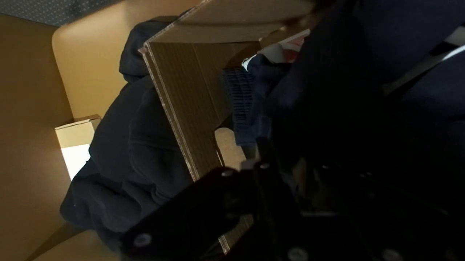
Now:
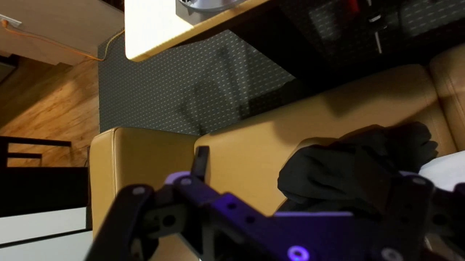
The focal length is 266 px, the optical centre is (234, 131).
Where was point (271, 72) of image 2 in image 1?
out of view
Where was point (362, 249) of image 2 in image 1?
on the gripper
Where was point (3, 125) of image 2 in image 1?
out of view
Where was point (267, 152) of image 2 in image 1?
[119, 38]
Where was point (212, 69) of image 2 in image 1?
out of view
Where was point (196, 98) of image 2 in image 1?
out of view
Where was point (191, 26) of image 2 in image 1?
out of view
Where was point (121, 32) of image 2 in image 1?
out of view
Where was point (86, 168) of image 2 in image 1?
out of view
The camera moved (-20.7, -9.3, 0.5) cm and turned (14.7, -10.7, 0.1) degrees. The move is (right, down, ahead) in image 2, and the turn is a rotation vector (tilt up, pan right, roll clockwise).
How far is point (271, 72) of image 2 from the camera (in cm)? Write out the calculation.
Same point in image 1: out of view, so can't triangulate
Estimated depth ≈ 117.1 cm
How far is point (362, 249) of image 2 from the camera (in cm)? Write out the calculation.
Same point in image 1: it moves with the camera, so can't triangulate
Estimated depth ≈ 8.1 cm
